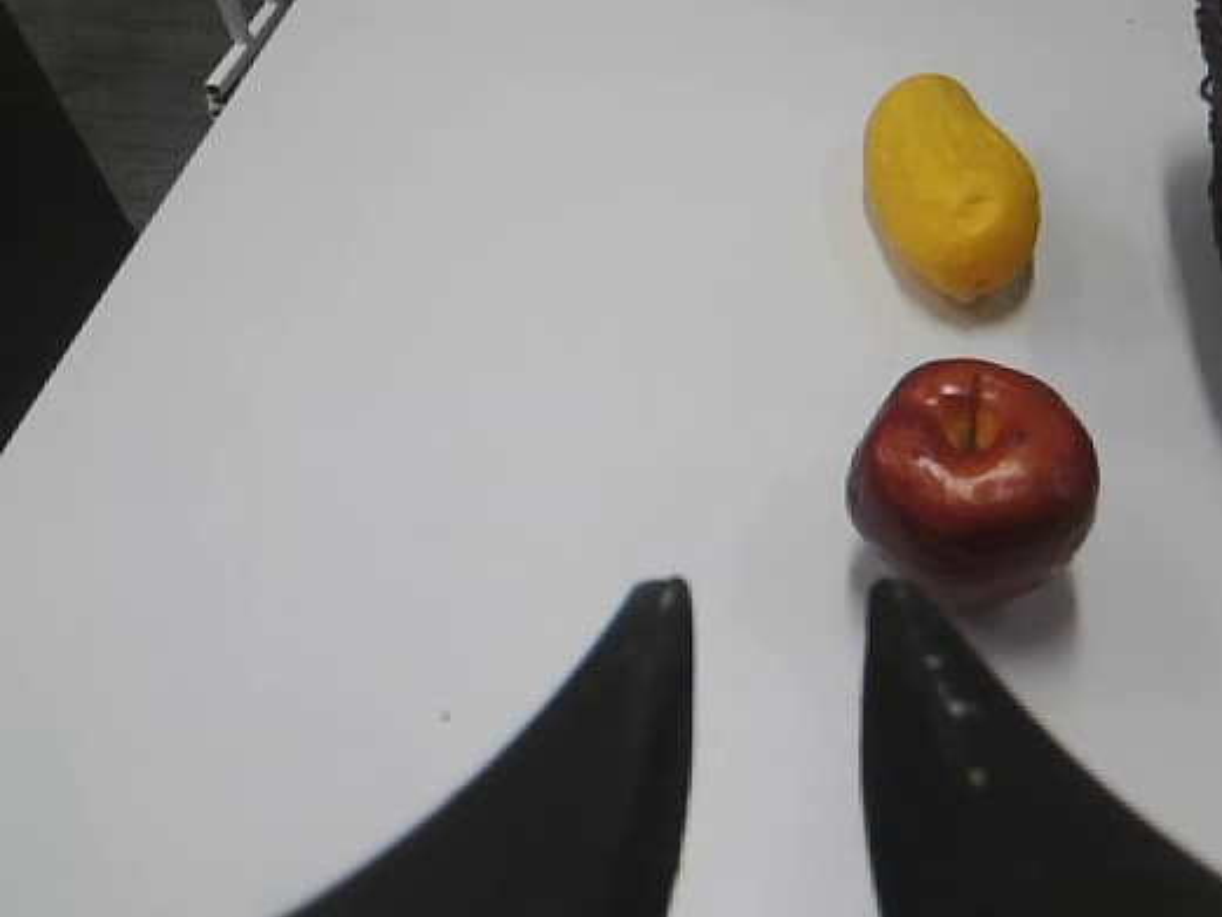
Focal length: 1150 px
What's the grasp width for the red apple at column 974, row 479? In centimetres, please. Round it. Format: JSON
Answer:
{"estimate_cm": 7}
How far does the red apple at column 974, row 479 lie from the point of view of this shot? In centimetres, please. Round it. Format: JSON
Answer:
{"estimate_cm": 32}
